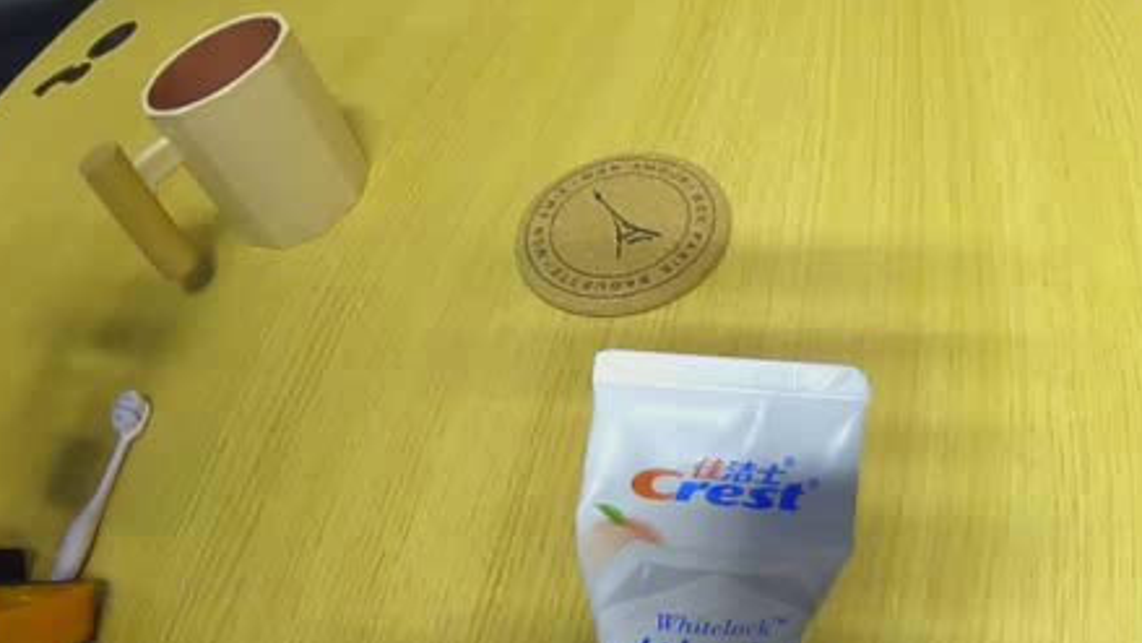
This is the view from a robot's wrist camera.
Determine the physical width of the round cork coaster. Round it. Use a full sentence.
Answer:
The round cork coaster is roughly 9 cm across.
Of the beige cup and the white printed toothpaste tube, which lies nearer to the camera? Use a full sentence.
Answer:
Depth-wise, of the beige cup and the white printed toothpaste tube, the nearer is the white printed toothpaste tube.
